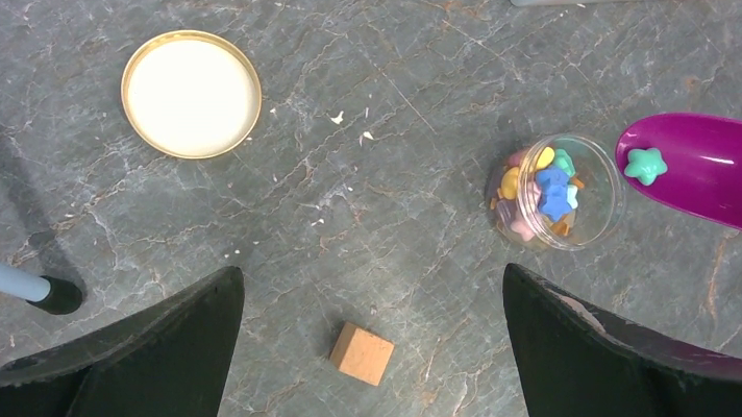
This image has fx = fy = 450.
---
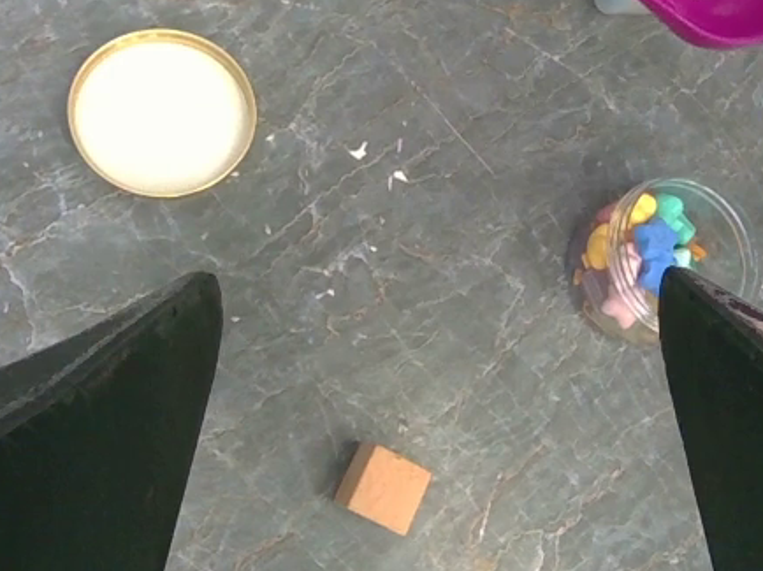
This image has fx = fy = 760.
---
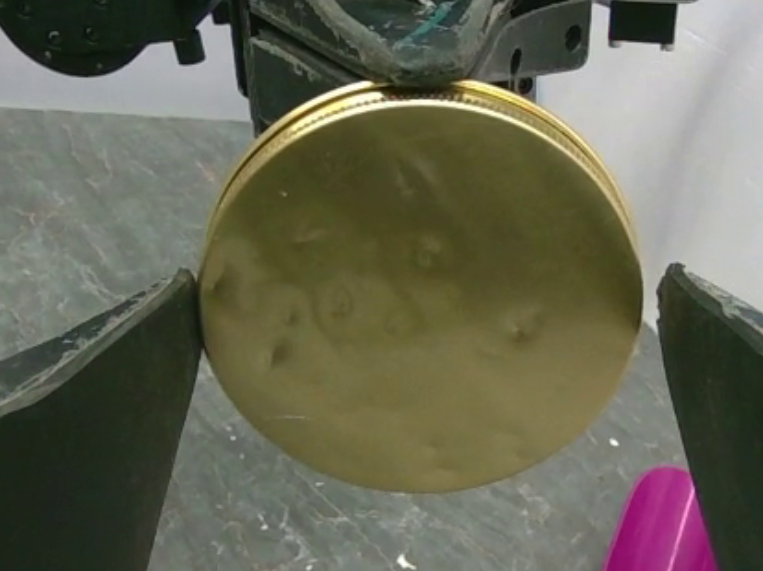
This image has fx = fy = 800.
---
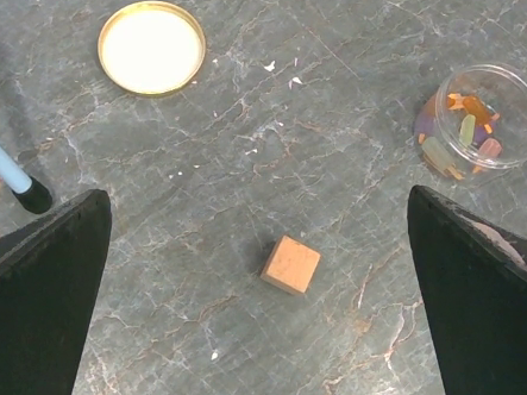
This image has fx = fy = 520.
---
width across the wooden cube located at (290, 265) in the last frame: 33 millimeters
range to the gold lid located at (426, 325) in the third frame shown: 140 millimeters
